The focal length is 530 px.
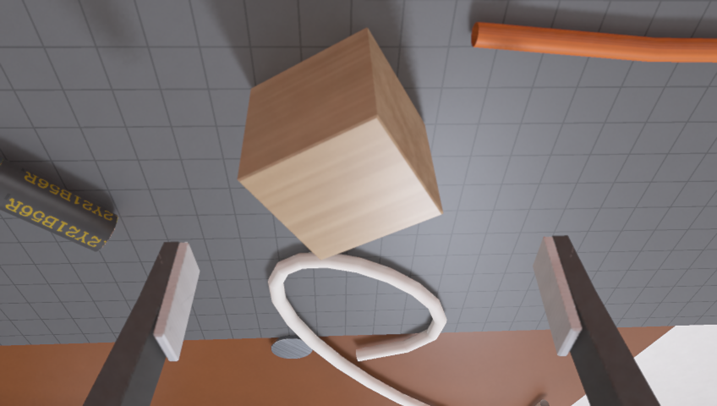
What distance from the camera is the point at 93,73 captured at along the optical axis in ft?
0.479

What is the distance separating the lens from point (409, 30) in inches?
5.56

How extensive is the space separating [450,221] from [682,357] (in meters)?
1.940

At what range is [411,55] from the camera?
0.147 metres

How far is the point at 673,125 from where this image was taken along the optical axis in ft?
0.557

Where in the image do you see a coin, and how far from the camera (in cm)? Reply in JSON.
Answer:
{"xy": [290, 347], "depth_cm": 25.9}

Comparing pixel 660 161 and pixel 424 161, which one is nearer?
pixel 424 161

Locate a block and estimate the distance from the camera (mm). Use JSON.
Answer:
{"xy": [339, 150], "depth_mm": 121}

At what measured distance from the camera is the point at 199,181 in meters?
0.178

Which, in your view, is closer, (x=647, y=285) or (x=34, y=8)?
(x=34, y=8)

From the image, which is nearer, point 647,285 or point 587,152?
point 587,152

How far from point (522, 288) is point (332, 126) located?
14.9 cm

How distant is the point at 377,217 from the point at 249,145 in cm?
3.7

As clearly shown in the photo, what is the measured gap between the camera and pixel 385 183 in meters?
0.129

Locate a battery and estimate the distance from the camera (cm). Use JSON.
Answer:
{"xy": [54, 207], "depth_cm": 16.8}

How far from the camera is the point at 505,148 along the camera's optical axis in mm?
174

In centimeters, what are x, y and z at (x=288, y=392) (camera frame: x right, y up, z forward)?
(-4.0, -10.8, 30.6)

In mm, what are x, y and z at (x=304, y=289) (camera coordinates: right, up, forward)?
(-23, -37, 227)

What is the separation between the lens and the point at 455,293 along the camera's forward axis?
9.27 inches

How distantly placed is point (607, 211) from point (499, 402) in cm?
17.7
